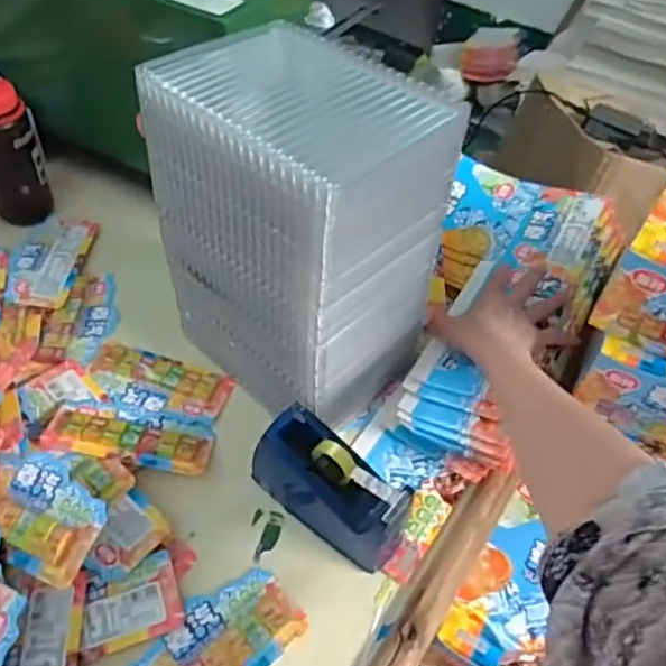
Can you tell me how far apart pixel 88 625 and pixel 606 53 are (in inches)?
75.29

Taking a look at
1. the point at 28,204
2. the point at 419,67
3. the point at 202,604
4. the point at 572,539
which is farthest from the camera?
the point at 419,67

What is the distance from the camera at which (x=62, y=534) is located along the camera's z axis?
46.4cm

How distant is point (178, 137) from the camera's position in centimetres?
45.4

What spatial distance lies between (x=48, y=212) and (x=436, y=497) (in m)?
0.563

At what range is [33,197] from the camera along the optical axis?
0.733m

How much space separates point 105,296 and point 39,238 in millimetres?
120

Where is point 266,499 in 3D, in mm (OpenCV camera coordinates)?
(-60, 148, 572)

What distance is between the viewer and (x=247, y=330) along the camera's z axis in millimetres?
549

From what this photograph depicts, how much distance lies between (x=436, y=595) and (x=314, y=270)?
28.7 cm

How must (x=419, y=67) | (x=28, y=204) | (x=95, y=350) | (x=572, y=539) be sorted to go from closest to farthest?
(x=572, y=539) → (x=95, y=350) → (x=28, y=204) → (x=419, y=67)

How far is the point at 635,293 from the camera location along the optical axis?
0.508 metres

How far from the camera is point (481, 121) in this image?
6.675ft

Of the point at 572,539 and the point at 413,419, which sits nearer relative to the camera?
the point at 572,539

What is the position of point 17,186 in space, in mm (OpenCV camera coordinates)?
(-364, -169, 715)

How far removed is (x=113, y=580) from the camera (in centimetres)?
50.4

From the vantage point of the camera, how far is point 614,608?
0.987 feet

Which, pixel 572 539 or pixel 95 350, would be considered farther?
pixel 95 350

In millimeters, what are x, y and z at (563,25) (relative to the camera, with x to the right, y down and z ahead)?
(706, -946, 1959)

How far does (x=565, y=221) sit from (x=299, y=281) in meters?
0.430

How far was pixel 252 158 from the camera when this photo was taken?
0.411 m

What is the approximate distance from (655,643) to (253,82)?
16.09 inches
